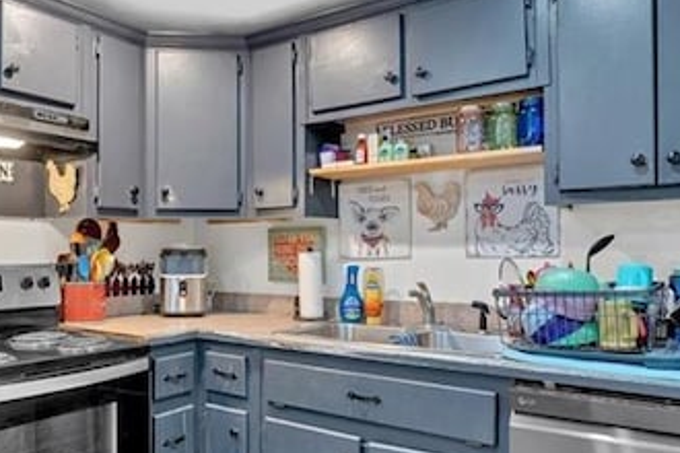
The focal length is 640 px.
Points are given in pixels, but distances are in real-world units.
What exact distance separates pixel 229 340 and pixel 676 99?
1691 millimetres

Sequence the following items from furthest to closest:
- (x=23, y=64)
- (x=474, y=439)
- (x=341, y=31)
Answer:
(x=341, y=31) > (x=23, y=64) > (x=474, y=439)

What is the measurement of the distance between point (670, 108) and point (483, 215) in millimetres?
776

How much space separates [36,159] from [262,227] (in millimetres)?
1149

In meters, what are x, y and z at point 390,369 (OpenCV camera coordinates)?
(0.16, 0.47, 2.11)

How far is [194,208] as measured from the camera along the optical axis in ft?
9.54

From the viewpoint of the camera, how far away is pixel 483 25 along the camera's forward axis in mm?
2427

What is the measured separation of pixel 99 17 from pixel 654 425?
2463 millimetres

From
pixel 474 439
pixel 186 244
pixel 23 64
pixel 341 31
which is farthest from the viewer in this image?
pixel 186 244

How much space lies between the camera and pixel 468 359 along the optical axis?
6.47 ft

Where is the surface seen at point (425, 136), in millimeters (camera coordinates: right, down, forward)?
(342, -370, 2777)

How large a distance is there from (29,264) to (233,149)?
105cm

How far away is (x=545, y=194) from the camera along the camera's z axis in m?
2.37

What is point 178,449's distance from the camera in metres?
2.43

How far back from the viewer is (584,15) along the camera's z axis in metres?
2.24

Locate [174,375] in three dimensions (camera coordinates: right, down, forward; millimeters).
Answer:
(-659, 592, 2434)

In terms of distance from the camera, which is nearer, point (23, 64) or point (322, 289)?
point (23, 64)

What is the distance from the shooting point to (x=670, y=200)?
2266mm

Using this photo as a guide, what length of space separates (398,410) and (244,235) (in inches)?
59.0

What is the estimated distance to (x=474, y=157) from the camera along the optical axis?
2494 mm

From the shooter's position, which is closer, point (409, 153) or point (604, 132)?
point (604, 132)

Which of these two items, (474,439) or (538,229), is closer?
(474,439)

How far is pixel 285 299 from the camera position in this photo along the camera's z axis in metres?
3.13
